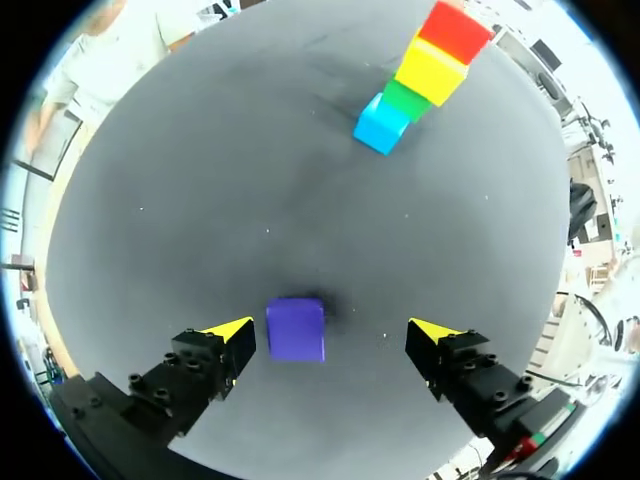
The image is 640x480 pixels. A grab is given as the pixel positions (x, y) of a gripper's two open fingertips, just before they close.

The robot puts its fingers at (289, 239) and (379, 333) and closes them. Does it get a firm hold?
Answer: No

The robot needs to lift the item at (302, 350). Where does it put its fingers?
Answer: [[256, 322], [339, 324]]

